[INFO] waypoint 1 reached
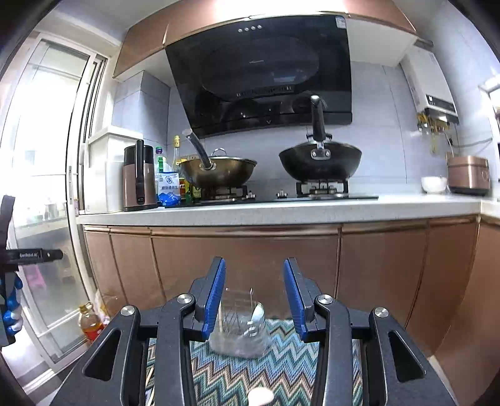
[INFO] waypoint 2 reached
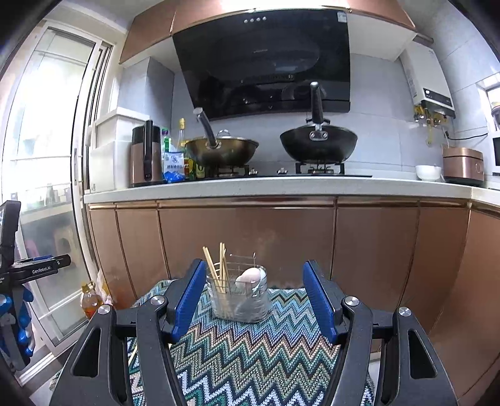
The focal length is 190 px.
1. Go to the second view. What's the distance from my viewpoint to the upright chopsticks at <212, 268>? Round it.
It's about 45 centimeters away.
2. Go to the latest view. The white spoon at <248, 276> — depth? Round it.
Maybe 39 centimeters.
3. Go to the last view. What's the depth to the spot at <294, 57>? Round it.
Around 62 centimeters.
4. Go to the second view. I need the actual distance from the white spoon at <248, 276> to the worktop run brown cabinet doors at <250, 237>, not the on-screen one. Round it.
Just about 18 centimeters.
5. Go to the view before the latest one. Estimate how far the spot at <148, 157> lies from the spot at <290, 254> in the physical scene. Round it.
Around 63 centimeters.
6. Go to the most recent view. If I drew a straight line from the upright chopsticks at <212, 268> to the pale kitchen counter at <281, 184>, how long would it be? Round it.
roughly 28 centimeters
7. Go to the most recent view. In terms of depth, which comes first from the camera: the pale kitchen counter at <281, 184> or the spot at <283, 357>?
Going with the spot at <283, 357>.
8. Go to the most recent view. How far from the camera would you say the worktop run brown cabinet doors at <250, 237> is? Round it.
The camera is 55 centimeters from the worktop run brown cabinet doors at <250, 237>.
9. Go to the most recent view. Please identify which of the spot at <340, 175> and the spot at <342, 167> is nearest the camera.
the spot at <340, 175>
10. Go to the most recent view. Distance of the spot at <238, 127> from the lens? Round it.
106 centimeters, roughly.
